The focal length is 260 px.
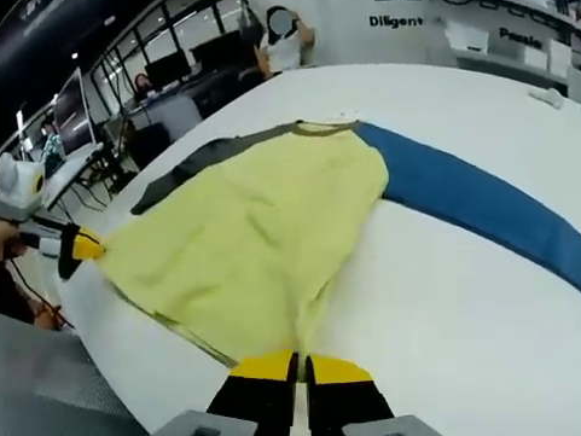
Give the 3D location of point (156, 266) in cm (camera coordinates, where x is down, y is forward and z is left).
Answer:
(5.7, 27.8, 16.5)

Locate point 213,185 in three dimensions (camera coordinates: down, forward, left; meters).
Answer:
(-0.051, 0.380, 0.119)

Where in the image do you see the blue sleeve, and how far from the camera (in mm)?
(476, 205), 232 mm

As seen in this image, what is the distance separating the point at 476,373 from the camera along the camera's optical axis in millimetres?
123

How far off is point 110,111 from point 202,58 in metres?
3.479

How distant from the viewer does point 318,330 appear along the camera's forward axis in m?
0.187

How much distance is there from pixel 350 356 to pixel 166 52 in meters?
5.015

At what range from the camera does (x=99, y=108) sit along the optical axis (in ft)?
14.585

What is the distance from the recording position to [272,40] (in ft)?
5.973

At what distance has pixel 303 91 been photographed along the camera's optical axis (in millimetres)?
703

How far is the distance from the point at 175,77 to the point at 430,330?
10.240 feet

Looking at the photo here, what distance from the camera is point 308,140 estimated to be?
420mm

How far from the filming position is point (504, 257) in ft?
0.593

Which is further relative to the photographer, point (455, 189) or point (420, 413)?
point (455, 189)

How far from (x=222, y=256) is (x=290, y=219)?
84 millimetres

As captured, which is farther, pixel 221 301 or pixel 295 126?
pixel 295 126

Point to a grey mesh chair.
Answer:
(41,405)

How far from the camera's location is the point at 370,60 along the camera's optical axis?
2135 mm
